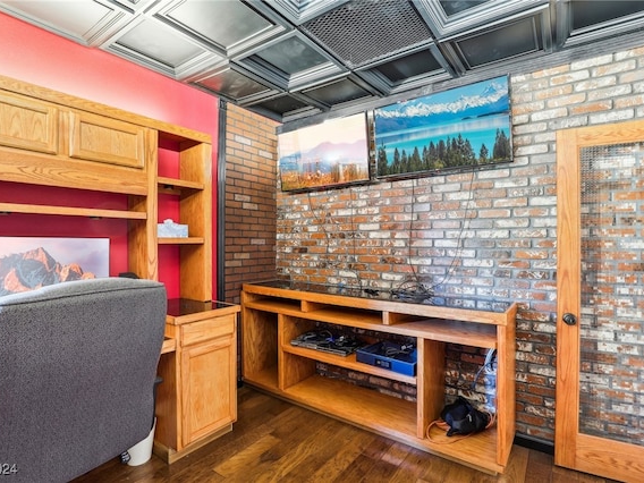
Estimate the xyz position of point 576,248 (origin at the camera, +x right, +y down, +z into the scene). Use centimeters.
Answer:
(158, 5, 216)

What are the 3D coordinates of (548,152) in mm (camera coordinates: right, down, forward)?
(1506, -594, 2319)

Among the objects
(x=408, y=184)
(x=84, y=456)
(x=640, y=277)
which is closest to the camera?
(x=84, y=456)

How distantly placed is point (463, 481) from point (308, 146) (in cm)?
283

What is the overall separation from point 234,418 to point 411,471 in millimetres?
1247

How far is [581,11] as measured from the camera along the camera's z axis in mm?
1987

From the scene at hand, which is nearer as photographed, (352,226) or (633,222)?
(633,222)

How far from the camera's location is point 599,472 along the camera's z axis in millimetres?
2076

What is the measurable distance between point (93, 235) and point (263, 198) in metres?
1.63

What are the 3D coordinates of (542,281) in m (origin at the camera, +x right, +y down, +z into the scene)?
(1.46, 0.27, 2.31)

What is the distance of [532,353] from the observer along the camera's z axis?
2.35 meters

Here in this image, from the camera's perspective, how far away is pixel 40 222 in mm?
2113

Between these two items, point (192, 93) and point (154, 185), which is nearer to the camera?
point (154, 185)

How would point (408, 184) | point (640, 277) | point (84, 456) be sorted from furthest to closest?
point (408, 184) → point (640, 277) → point (84, 456)

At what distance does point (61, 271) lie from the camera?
2146 millimetres

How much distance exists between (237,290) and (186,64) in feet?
6.45

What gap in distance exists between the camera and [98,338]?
1.22 m

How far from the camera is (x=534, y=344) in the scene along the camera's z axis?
2336mm

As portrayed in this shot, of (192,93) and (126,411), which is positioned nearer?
(126,411)

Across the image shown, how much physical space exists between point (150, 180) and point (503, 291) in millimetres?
2587

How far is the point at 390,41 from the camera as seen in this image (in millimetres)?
2289

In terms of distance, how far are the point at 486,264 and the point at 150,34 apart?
2.80m

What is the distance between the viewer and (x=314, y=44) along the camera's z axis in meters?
2.31
